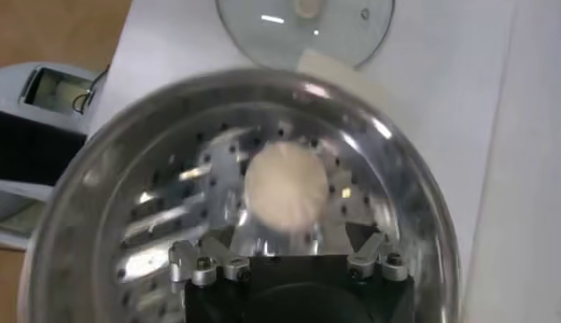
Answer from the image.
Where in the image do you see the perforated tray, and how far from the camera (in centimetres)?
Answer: (176, 221), 27 cm
